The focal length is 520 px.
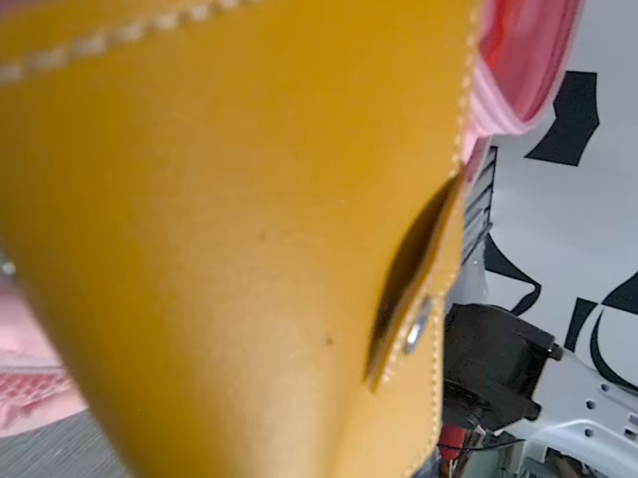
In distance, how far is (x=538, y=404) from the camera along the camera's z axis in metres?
0.360

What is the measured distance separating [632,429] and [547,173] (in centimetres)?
36.2

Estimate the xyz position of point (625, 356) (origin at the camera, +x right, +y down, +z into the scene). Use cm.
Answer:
(38.9, 14.5, 70.3)

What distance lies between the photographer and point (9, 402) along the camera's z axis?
14.2cm

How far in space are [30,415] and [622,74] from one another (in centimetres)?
61.5

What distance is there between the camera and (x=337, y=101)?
0.224ft

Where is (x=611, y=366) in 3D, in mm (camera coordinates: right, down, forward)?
(382, 162, 722)

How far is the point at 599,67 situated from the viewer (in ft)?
1.931

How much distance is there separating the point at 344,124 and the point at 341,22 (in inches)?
0.44

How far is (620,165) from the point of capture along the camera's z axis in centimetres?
61.4

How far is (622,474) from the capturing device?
36.7 cm

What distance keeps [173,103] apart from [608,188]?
669mm

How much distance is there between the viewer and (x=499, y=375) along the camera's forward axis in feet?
1.204

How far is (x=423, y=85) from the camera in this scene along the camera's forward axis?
82mm

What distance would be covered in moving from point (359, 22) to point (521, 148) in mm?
647

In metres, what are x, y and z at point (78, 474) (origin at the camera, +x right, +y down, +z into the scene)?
(-0.126, 0.116, 0.251)

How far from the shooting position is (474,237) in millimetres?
696

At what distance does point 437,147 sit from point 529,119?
0.232 feet
